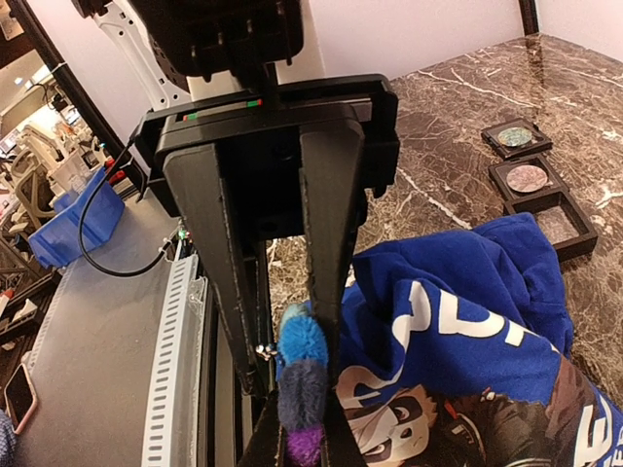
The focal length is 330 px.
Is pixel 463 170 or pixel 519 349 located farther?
pixel 463 170

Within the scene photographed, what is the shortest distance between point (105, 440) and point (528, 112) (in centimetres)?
67.4

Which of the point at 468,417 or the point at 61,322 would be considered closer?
the point at 468,417

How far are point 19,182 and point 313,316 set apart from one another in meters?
2.81

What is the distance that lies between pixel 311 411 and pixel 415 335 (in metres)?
0.07

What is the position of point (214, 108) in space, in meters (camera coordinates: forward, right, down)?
(0.117, -0.033, -0.047)

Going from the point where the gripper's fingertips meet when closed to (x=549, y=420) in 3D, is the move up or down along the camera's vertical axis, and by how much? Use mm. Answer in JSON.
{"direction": "down", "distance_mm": 22}

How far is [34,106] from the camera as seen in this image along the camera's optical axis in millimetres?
693

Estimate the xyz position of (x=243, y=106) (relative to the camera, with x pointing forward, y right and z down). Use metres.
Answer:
(0.115, -0.022, -0.047)

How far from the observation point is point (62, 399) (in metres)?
0.35

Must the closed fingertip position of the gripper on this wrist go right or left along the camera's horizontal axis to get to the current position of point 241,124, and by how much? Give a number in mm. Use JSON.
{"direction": "left", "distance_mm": 21}

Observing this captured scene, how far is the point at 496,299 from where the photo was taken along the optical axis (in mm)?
153

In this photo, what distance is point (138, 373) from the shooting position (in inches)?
13.02

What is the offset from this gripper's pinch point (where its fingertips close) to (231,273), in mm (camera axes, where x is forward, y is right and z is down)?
(1, -21, -40)

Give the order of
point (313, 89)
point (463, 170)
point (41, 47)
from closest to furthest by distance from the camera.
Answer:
point (313, 89), point (463, 170), point (41, 47)

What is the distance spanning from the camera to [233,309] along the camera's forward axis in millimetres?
92

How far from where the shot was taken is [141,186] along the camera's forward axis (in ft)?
2.38

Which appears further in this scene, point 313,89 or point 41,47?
point 41,47

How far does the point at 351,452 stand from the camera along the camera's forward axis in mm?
60

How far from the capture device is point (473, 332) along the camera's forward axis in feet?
0.36

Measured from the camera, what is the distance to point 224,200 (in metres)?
0.10

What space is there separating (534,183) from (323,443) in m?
0.32

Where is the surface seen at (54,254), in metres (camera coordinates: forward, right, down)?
(0.626, -0.576, 0.048)

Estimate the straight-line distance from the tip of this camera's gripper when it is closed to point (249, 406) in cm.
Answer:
19.7

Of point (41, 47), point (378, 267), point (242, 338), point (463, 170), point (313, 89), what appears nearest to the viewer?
point (242, 338)

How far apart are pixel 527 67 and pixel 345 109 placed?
58.0 centimetres

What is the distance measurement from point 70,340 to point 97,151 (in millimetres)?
837
